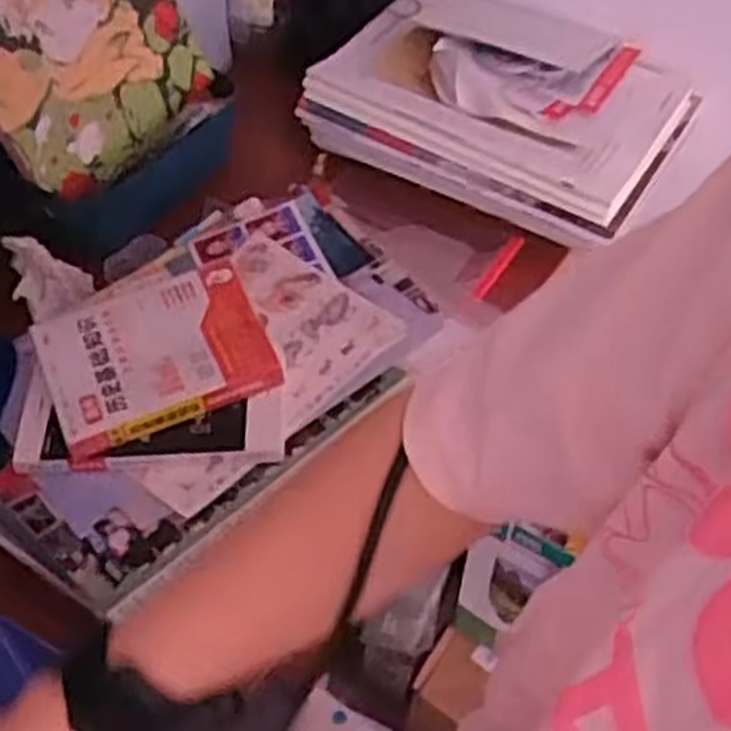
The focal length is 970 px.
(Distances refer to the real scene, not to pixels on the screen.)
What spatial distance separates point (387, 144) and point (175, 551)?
0.43 meters

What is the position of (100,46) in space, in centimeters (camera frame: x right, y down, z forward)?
(-21.0, -25.0, 77.4)

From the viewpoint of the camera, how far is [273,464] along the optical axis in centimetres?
60.8

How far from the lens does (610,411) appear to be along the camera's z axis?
12.15 inches

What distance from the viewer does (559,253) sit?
80.5 cm

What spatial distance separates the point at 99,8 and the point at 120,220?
16.4 cm

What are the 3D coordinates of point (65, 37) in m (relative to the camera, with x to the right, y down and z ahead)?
(-0.230, -0.248, 0.746)

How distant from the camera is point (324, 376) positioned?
65.8 cm

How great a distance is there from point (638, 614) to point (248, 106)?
26.96 inches

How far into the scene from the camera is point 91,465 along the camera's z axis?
1.980 ft

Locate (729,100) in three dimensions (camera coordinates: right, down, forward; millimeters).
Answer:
(316, -229, 872)

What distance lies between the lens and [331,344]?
2.207 ft

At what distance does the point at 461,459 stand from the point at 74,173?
517mm

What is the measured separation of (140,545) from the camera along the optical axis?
0.57m

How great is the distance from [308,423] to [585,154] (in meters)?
0.35

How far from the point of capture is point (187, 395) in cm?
60.9

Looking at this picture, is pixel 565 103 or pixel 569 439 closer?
pixel 569 439

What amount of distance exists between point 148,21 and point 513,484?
61.2cm

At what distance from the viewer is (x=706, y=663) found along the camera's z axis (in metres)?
0.23
